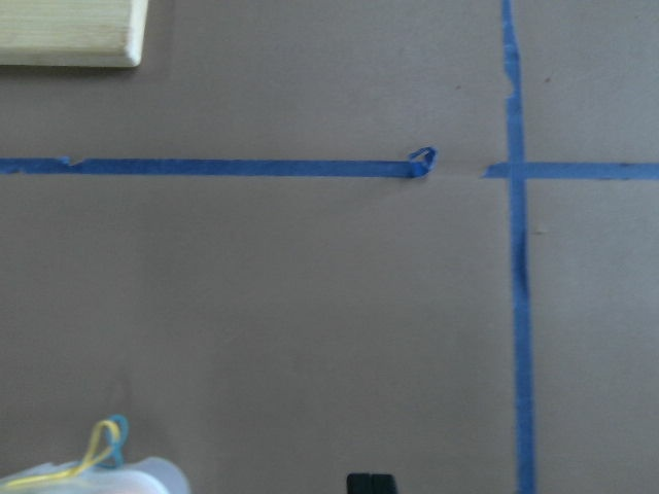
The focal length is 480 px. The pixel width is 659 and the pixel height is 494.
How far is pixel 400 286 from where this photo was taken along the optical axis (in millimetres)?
275

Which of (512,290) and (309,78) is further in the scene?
(309,78)

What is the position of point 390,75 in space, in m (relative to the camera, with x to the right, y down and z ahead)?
(0.037, -0.106, 0.296)

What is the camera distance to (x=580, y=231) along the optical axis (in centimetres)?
27.9

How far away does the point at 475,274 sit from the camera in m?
0.275

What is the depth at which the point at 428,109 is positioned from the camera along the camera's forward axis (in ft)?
0.958

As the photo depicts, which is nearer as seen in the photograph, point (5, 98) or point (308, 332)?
point (308, 332)

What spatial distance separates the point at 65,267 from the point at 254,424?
143mm

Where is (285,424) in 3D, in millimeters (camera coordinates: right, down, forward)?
(-25, 99, 262)

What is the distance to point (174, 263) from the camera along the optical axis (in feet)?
0.911

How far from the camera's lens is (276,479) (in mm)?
258

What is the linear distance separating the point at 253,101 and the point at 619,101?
225mm

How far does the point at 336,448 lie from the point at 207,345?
9.1 centimetres

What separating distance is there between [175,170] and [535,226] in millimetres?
217

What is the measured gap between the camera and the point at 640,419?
261 mm

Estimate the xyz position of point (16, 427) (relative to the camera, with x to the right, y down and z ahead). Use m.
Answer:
(-0.174, 0.101, 0.263)

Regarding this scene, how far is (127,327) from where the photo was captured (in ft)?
0.892

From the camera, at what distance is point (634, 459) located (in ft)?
0.846

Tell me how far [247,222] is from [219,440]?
123mm

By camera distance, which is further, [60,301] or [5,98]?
[5,98]

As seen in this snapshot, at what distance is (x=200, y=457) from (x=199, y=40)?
24.9 centimetres
